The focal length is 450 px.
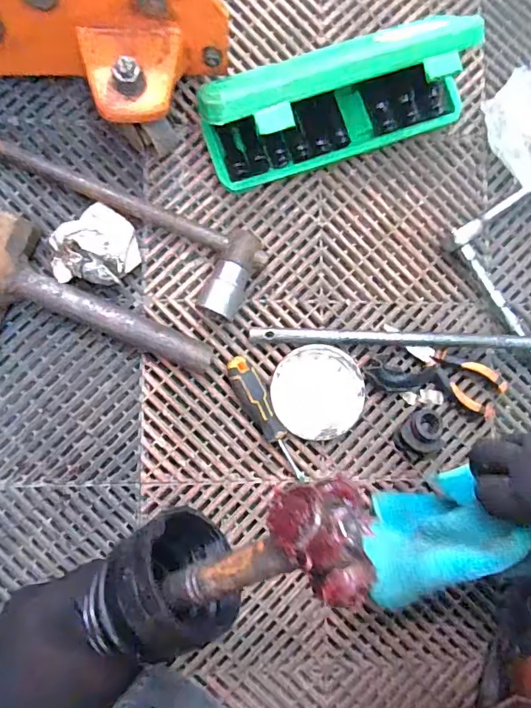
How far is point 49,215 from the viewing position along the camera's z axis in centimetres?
50.6

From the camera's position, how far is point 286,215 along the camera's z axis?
0.526 metres

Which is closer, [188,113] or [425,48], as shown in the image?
[425,48]

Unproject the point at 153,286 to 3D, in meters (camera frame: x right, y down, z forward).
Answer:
(-0.126, -0.076, 0.511)

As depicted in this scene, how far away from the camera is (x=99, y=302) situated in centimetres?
47.4

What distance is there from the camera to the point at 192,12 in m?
0.423

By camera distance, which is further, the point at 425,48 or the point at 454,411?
the point at 454,411

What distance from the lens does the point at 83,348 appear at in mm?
499

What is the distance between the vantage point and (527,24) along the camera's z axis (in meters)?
0.561

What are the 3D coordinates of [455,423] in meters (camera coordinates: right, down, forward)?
(0.221, 0.081, 0.529)

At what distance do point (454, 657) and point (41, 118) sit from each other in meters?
0.762

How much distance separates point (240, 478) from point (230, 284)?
21.1 centimetres

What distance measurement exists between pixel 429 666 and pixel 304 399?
12.89 inches

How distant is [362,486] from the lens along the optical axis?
51.5 centimetres

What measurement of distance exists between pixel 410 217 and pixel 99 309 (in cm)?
36.6

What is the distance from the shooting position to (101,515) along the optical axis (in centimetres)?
48.5

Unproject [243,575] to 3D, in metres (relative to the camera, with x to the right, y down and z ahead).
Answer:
(-0.011, 0.111, 0.227)

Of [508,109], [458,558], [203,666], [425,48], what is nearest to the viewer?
[458,558]

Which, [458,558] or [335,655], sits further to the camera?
[335,655]

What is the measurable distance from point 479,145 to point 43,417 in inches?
23.23

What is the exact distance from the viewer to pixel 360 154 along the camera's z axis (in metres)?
0.534

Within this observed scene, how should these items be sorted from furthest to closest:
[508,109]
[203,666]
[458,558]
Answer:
[508,109], [203,666], [458,558]

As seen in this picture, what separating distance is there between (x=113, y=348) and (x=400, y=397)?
1.075 feet
